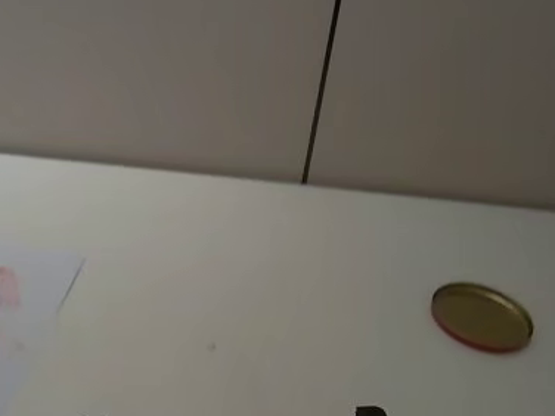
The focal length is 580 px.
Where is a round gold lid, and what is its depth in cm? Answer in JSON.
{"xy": [476, 314], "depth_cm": 37.8}
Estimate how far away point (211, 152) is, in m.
0.49
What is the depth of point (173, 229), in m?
0.42
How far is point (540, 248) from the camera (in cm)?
43.7
